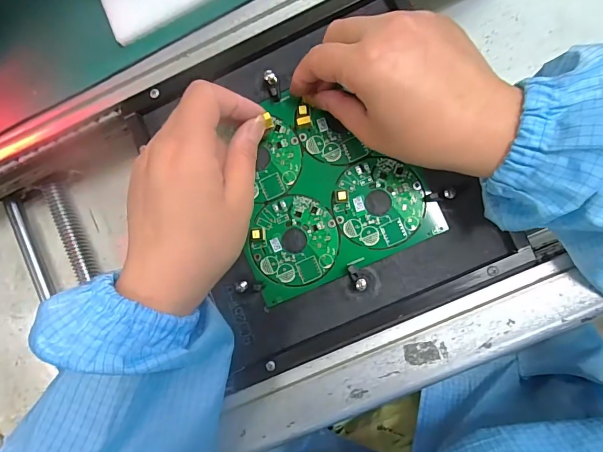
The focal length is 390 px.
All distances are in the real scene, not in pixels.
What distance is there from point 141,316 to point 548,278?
260mm

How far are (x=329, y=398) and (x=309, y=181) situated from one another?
158 mm

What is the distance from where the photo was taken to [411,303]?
0.919 ft

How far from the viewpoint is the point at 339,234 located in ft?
0.95

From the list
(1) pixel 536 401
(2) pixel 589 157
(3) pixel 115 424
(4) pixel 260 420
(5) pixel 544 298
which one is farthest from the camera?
(1) pixel 536 401

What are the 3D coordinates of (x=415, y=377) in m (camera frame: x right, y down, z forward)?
(0.080, 0.106, 0.271)

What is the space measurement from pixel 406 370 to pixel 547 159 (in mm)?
164

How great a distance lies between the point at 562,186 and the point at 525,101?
0.167ft

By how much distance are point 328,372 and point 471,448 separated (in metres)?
0.10

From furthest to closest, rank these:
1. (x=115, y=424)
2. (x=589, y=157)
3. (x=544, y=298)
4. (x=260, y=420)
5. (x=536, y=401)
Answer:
(x=536, y=401), (x=260, y=420), (x=544, y=298), (x=115, y=424), (x=589, y=157)

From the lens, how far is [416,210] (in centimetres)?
28.2

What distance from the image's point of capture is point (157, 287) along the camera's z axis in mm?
222

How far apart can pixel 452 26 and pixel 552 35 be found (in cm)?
23.9

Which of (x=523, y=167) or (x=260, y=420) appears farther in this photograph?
(x=260, y=420)

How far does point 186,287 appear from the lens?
8.88 inches

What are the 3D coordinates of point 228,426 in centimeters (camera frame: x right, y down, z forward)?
(-5.3, 14.7, 28.8)

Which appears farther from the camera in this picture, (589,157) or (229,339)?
(229,339)

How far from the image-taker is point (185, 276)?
22.4 centimetres

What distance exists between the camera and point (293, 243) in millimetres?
293

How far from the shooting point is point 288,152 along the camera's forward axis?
295 mm

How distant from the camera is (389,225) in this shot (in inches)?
11.16

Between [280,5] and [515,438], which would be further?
[280,5]

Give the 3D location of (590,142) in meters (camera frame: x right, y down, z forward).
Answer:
(0.138, -0.040, 0.180)
